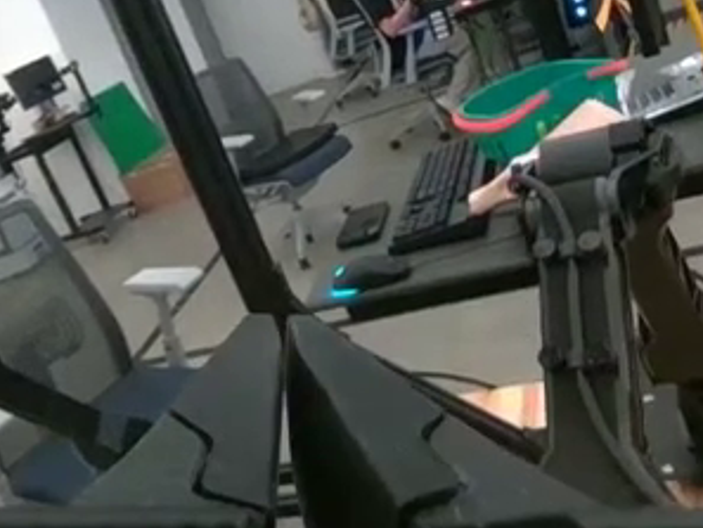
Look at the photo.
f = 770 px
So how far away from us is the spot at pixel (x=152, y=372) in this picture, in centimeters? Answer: 206.0 centimeters
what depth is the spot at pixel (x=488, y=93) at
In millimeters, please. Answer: 1265 millimeters
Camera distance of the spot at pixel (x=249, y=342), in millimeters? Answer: 95 millimeters
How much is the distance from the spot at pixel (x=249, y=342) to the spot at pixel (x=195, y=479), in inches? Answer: 1.4 inches
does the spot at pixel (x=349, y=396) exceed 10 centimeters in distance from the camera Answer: no
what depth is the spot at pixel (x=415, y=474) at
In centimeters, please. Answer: 6.7 centimeters
